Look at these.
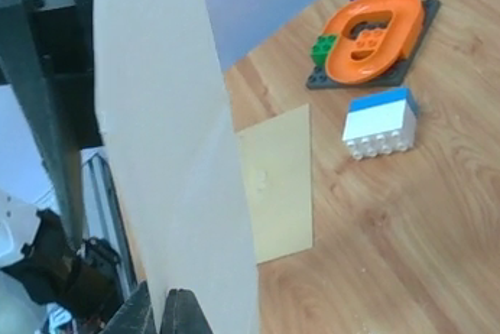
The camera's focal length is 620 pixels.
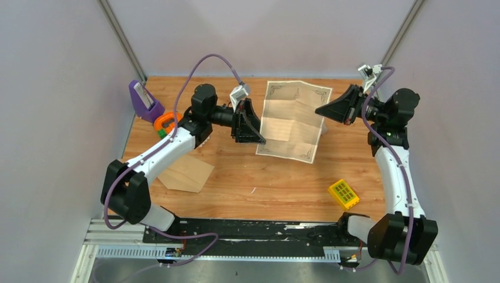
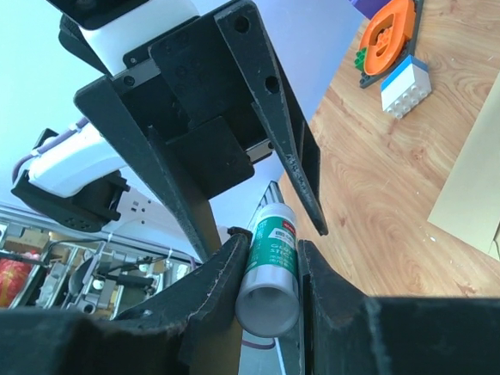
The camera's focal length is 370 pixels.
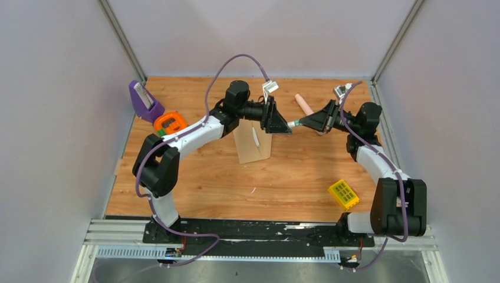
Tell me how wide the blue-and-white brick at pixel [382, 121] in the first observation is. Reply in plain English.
Just about 7.1 cm.

